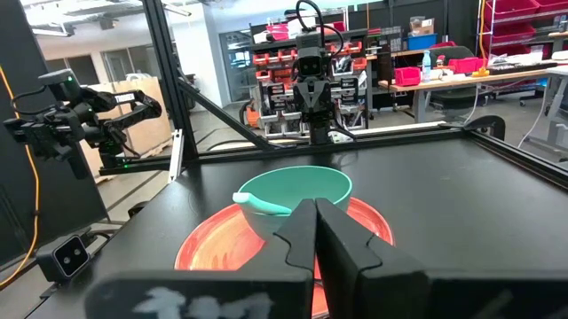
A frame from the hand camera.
quick check: the surface at (396, 89) or the surface at (233, 40) closer to cam?
A. the surface at (233, 40) B. the surface at (396, 89)
B
Is it the surface at (540, 230) or the surface at (144, 59) that's closer to the camera?
A. the surface at (144, 59) B. the surface at (540, 230)
B
From the camera's point of view, is the surface at (500, 65) or the surface at (236, 82) farther away?
A. the surface at (236, 82) B. the surface at (500, 65)
A
Give an estimate of the distance between the surface at (540, 230) and the surface at (236, 82).
A. 5.00 metres B. 23.89 metres C. 10.93 metres
A
What distance separates the surface at (256, 153) from the camera?
A. 0.75 metres B. 3.58 metres C. 1.64 metres D. 0.34 metres
A
What is the distance between the surface at (144, 59) and the surface at (233, 40), measured point to point?
A. 9.46 metres B. 5.06 metres C. 1.45 metres D. 2.71 metres
C
distance the surface at (396, 89) and the surface at (256, 153)
A. 0.82 metres B. 0.40 metres C. 1.67 metres
C
